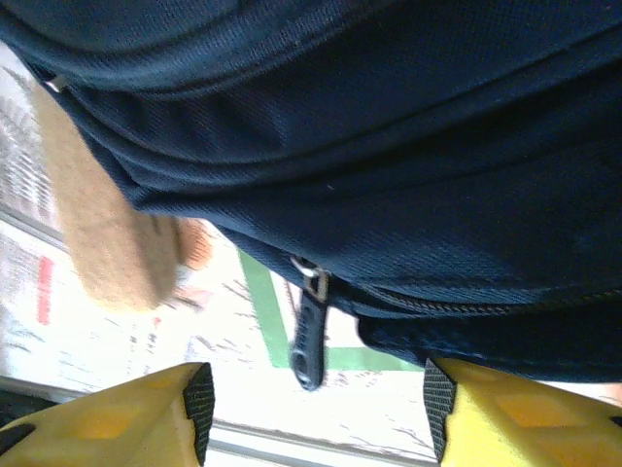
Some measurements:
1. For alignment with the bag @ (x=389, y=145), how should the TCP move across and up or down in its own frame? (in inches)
right: 0.6; up: 2.2
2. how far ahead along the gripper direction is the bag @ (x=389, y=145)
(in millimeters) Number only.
7
